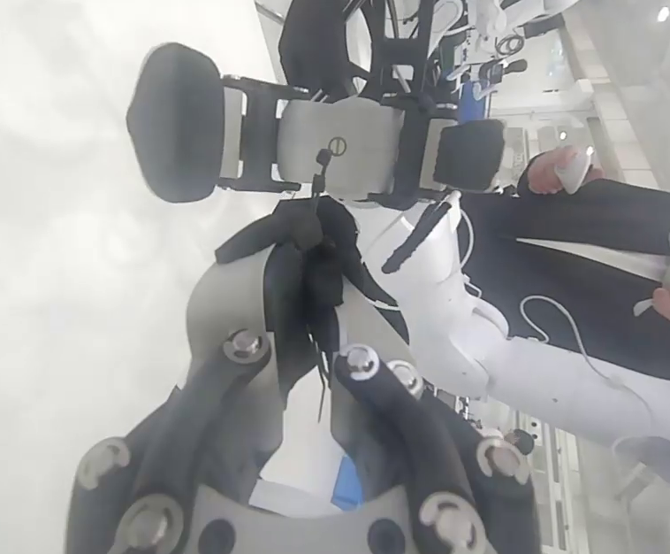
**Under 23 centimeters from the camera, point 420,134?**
Yes.

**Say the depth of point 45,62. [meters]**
Around 0.255 meters.

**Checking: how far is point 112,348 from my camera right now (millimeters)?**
Looks like 334 millimeters.

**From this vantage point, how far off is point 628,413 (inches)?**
Point 628,413 sits about 17.0 inches away.

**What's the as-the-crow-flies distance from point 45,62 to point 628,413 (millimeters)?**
Straight line: 604 millimeters.

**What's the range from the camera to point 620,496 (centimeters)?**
Estimated at 480.8 centimeters.

